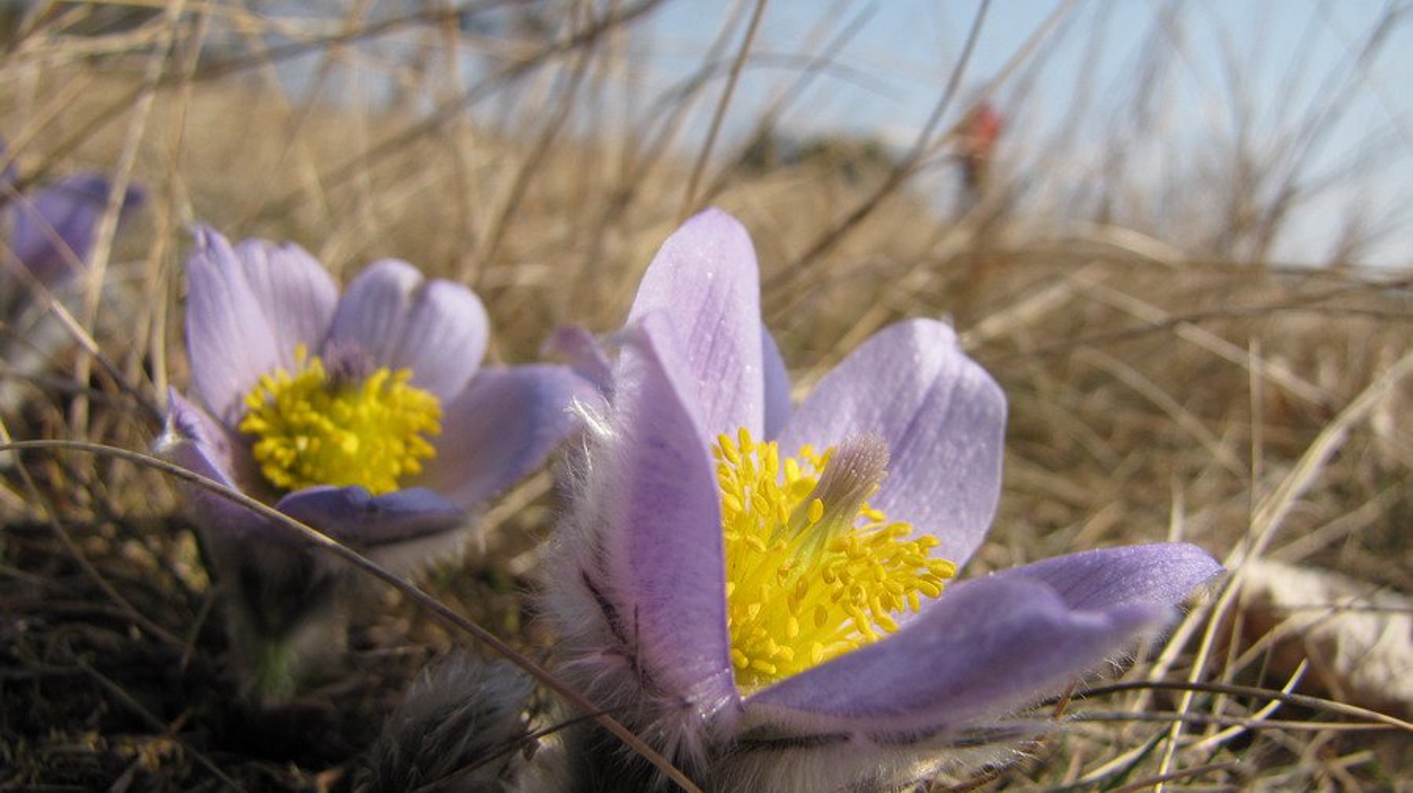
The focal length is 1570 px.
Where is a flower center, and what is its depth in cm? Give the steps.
Position in the image: (814, 555)
Edge pixels: (801, 448), (823, 661)
Span in pixels = sqrt((823 - 801)**2 + (661 - 448)**2) = 214 px
True span ~ 1.9 cm
Depth = focal length * true span / span in pixels = 1570 * 1.9 / 214 = 13.9 cm
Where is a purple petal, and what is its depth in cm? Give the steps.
Position in the image: (956, 663)
Edge pixels: (749, 719), (1164, 610)
Span in pixels = sqrt((1164 - 749)**2 + (719 - 610)**2) = 429 px
True span ~ 3.1 cm
Depth = focal length * true span / span in pixels = 1570 * 3.1 / 429 = 11.3 cm
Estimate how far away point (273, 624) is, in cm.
15.4
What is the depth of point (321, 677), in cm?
16.5
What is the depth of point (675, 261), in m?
0.14
